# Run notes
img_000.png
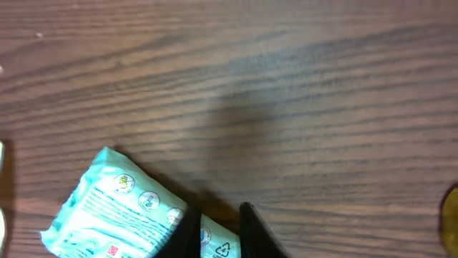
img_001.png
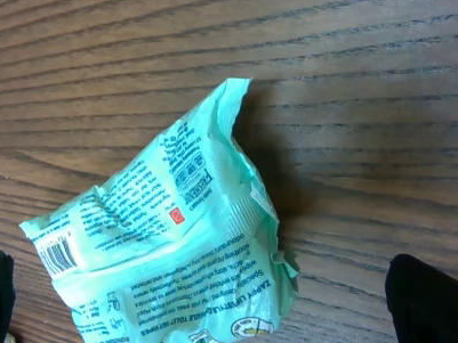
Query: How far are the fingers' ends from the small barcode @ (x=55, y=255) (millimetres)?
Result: 74 millimeters.
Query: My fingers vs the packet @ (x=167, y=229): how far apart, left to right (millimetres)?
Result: Left by 14 millimeters.
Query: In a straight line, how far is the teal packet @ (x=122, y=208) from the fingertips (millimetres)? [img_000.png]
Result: 81 millimeters.
